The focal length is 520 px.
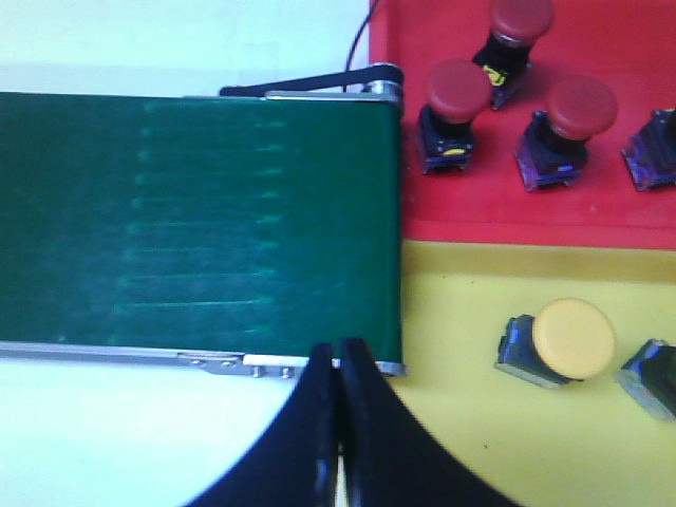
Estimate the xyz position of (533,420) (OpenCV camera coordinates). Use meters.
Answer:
(0.117, 0.106, 0.308)

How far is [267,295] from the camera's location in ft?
0.880

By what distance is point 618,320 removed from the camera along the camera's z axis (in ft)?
1.072

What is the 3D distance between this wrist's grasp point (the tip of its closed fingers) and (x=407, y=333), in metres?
0.217

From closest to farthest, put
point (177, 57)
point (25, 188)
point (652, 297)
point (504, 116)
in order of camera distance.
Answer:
point (25, 188) < point (652, 297) < point (504, 116) < point (177, 57)

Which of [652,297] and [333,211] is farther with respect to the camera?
[652,297]

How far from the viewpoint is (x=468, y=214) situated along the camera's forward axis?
0.352m

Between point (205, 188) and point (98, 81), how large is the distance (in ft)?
0.589

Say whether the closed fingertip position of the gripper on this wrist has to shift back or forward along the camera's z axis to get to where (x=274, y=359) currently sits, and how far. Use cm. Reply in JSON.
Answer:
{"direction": "forward", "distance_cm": 14.1}

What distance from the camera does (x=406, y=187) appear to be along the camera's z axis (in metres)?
0.360

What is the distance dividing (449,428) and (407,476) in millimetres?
261

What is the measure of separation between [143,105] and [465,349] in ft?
0.797

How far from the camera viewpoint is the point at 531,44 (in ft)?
1.075

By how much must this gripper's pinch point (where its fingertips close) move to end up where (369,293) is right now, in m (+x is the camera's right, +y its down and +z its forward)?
(0.015, -0.005, 0.150)

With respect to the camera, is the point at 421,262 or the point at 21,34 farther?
the point at 21,34

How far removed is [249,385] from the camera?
0.323 m

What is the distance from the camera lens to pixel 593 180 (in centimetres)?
36.0

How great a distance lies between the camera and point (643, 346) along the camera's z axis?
0.300 m

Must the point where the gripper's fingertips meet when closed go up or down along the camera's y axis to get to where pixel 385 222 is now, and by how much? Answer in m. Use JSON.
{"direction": "up", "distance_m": 0.042}

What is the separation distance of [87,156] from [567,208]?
11.93 inches

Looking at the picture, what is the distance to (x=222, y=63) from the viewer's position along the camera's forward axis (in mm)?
402

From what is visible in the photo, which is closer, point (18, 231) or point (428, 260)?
point (18, 231)

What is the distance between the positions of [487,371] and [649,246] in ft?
0.394

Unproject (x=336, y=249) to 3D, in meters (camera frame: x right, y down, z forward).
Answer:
(0.001, 0.005, 0.275)

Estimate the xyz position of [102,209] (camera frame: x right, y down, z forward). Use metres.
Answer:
(-0.127, -0.017, 0.286)

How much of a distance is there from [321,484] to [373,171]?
0.236 m

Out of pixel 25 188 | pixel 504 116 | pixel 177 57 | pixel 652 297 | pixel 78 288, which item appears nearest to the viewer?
pixel 78 288
